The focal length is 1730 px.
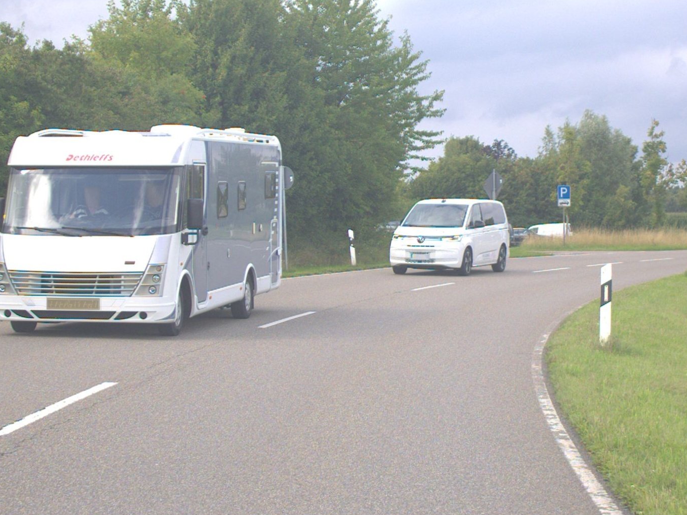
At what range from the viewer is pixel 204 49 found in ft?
149

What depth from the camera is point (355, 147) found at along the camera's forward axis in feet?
171

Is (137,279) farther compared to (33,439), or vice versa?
(137,279)

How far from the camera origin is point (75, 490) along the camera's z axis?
376 inches

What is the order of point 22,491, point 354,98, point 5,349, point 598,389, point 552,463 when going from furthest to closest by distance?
point 354,98 → point 5,349 → point 598,389 → point 552,463 → point 22,491

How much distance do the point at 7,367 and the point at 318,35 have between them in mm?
38172

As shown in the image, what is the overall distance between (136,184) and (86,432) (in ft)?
43.0

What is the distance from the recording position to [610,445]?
11.4 metres

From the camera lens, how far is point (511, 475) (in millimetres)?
10407

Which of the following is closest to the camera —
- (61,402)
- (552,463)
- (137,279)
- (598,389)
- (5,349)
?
(552,463)

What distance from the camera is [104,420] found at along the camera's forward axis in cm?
1257

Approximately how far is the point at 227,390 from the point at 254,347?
177 inches

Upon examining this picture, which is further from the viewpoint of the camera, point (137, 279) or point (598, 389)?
point (137, 279)

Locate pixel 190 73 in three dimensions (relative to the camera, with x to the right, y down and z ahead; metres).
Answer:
(-3.90, -4.64, 43.82)

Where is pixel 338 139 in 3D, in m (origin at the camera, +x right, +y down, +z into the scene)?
(-0.14, -3.47, 51.05)

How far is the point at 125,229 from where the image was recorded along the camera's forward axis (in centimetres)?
2142

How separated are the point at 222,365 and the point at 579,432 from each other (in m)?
5.34

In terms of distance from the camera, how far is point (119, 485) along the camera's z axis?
381 inches

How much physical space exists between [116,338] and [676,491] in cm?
1171

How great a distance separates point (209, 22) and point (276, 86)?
8.78ft

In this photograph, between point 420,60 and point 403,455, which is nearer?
point 403,455

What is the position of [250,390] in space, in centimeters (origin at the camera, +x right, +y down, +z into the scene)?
(-80, 114, 1485)

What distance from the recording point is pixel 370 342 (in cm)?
2070
